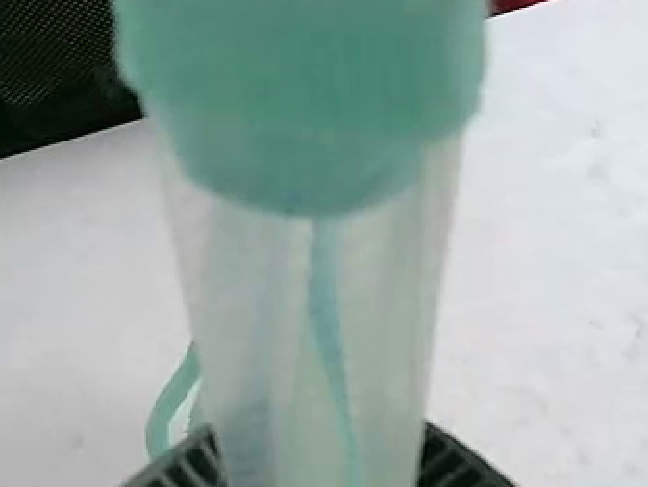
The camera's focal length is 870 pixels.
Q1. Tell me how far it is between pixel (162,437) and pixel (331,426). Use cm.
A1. I get 19.6 cm.

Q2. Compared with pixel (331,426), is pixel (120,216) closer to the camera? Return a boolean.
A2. False

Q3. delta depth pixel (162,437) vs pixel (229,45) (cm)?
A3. 20.3 cm behind.

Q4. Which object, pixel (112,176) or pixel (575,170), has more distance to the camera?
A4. Pixel (112,176), by depth.

